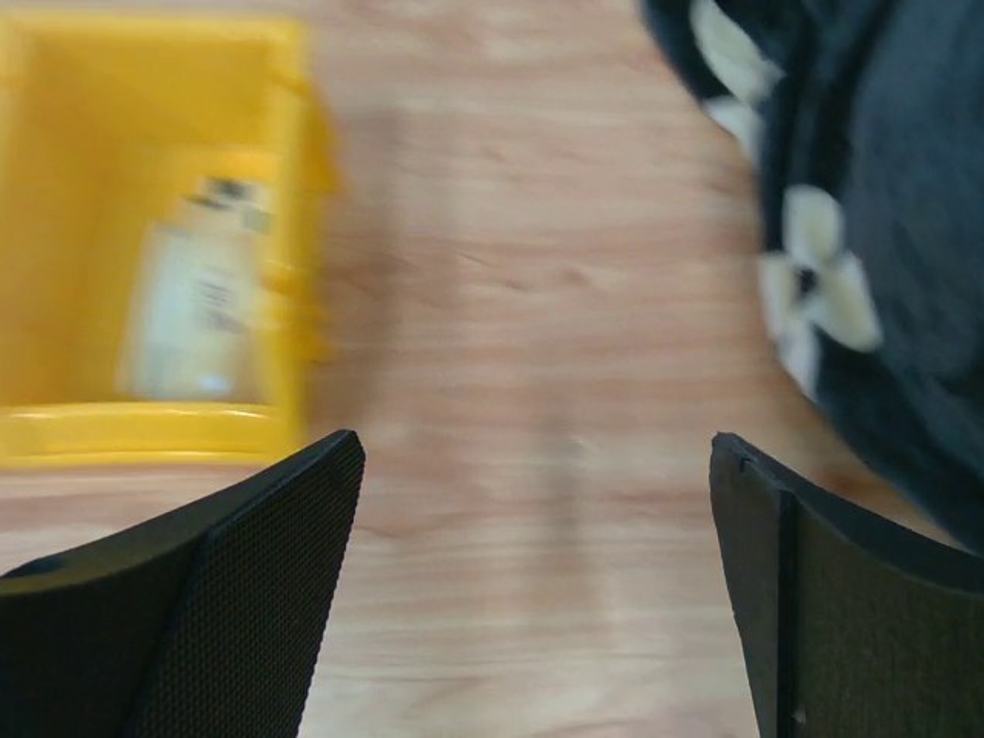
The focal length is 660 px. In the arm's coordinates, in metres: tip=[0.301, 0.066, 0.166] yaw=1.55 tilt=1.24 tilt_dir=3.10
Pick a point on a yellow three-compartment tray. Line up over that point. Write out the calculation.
Yellow three-compartment tray: pixel (89, 108)
Spot straight below the gripper: (523, 534)
Gap right in the image ≈ -0.198 m
Gap up in the image ≈ 0.175 m
Image right, in the arm's axes = (cos(yaw), sin(yaw)) = (cos(1.55), sin(1.55)) = (0.021, 1.000)
Image up, in the arm's axes = (-sin(yaw), cos(yaw)) = (-1.000, 0.021)
Move = gap right × image right + gap up × image up = -0.198 × (0.021, 1.000) + 0.175 × (-1.000, 0.021) = (-0.179, -0.194) m
Goal = tip + move = (0.301, 0.066) + (-0.179, -0.194) = (0.122, -0.128) m
Length of the move = √((-0.179)² + (-0.194)²) = 0.264 m
Already lined up (within 0.02 m)? 0.264 ≥ 0.02, so no
